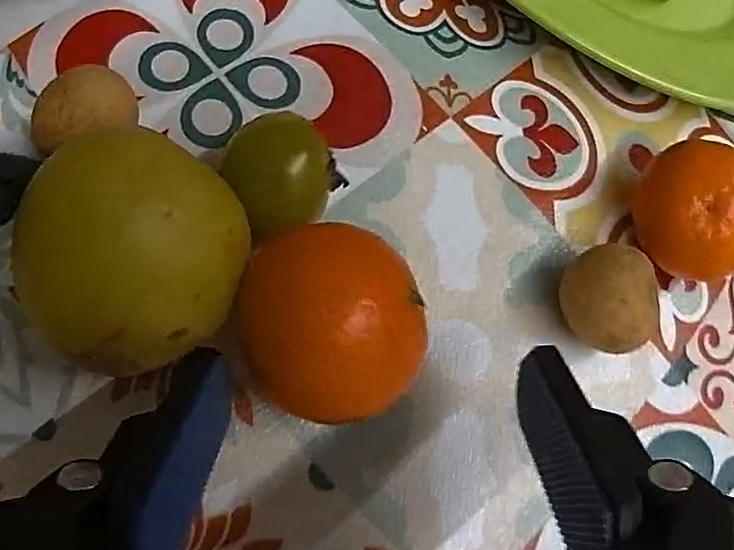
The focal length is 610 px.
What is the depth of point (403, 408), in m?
0.140
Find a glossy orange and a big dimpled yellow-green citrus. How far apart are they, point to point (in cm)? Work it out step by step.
Glossy orange: pixel (332, 322), depth ≈ 10.7 cm
Big dimpled yellow-green citrus: pixel (131, 251), depth ≈ 9.7 cm
Offset in the image plane ≈ 3.6 cm
Depth offset = 10.7 − 9.7 = 1.0 cm
Total distance = √(offset in the image plane² + depth offset²) = √(3.6² + 1.0²) = 3.7 cm
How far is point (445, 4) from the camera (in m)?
0.191
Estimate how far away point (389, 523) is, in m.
0.128
